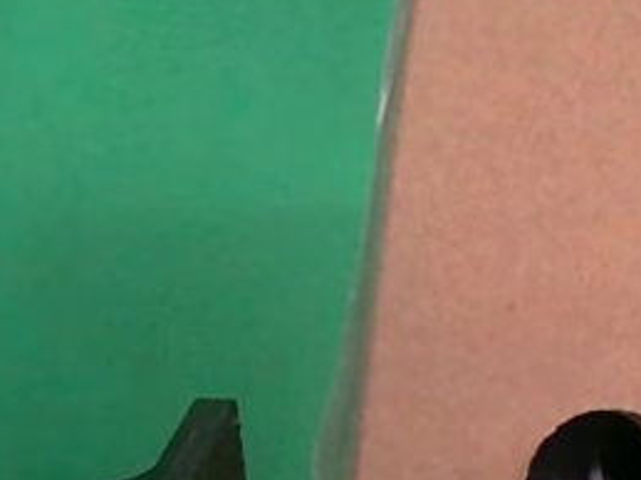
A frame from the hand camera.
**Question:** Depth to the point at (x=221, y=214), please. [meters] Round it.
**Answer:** Approx. 0.40 m

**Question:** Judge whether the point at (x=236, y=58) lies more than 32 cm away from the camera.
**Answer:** Yes

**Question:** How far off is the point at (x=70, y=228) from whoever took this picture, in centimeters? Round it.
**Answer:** Approx. 41 cm

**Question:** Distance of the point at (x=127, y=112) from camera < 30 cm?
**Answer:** No

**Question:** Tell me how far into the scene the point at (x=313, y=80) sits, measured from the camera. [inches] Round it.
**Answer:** Approx. 16 in

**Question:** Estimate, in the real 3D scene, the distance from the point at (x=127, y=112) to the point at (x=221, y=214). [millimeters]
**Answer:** Approx. 50 mm

